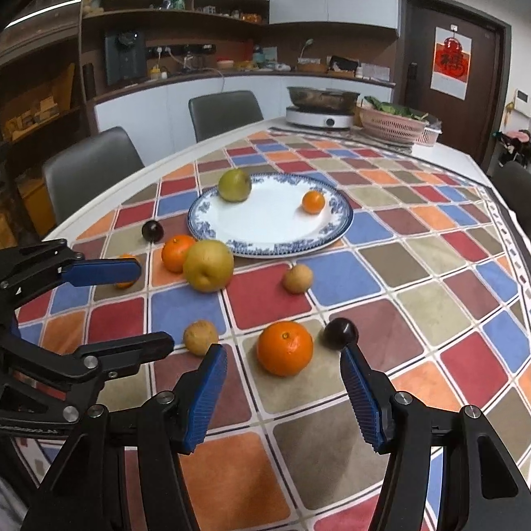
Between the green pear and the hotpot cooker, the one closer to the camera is the green pear.
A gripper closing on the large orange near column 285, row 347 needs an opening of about 40 millimeters.
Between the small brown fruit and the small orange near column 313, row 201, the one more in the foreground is the small brown fruit.
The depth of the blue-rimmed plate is 300 millimeters.
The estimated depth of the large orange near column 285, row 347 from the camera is 160 millimeters.
